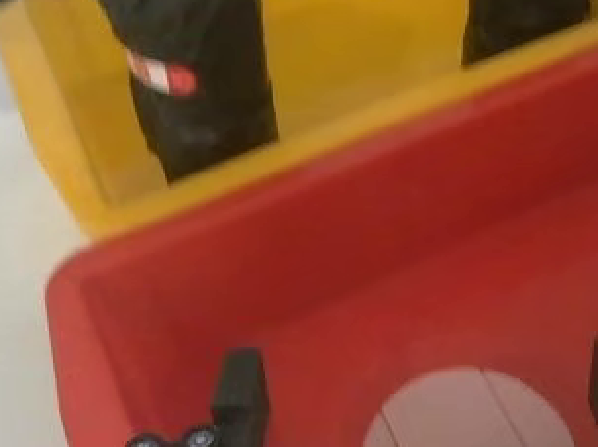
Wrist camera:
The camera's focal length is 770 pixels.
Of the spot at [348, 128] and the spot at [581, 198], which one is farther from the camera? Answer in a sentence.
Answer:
Of the pair the spot at [581, 198] and the spot at [348, 128], the one farther out is the spot at [581, 198].
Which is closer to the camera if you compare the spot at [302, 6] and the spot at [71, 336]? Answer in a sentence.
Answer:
Depth-wise, of the spot at [302, 6] and the spot at [71, 336], the nearer is the spot at [71, 336].
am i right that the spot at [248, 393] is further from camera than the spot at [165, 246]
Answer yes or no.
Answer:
No.
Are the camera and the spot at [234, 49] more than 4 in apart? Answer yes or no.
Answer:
Yes.
